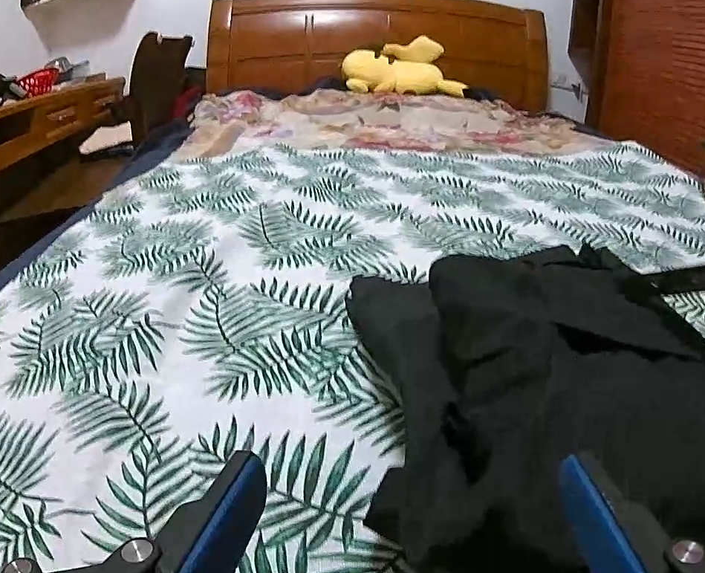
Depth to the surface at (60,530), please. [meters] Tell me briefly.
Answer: The surface at (60,530) is at a depth of 0.173 m.
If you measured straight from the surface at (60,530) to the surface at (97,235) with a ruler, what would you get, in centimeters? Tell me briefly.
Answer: Straight-line distance, the surface at (60,530) to the surface at (97,235): 47.5 cm.
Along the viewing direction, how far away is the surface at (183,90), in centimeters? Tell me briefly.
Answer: The z-distance from the camera to the surface at (183,90) is 144.1 cm.
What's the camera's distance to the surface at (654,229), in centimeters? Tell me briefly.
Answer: The distance between the lens and the surface at (654,229) is 58.3 cm.
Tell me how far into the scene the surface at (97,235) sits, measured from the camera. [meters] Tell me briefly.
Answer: The surface at (97,235) sits 0.561 m from the camera.
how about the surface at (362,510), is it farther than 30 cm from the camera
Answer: Nope.
